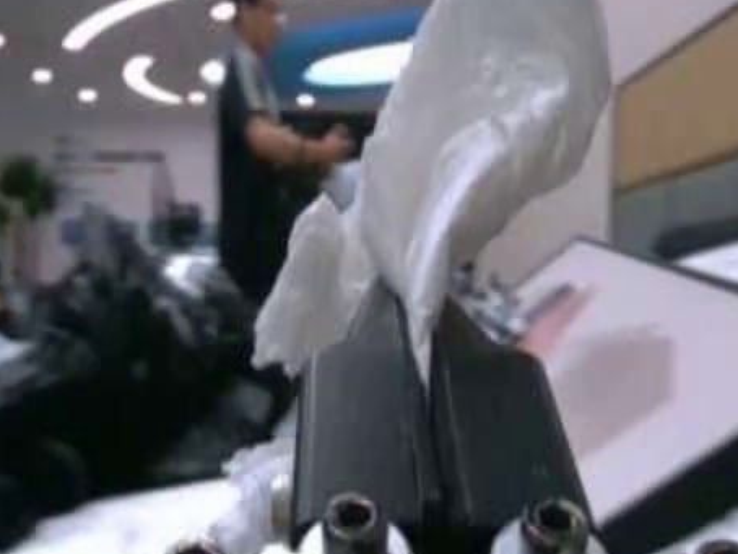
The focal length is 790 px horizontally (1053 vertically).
- the surface at (x=47, y=376) camera range: 74.4 cm.
- d(the surface at (x=390, y=374), the surface at (x=137, y=337)): 91.0 cm.
- the crumpled white tissue at (x=464, y=121) camera range: 14.4 cm.
- distance camera to the surface at (x=137, y=337): 98.2 cm.
- farther target (the surface at (x=426, y=130), the surface at (x=275, y=393)): The surface at (x=275, y=393).
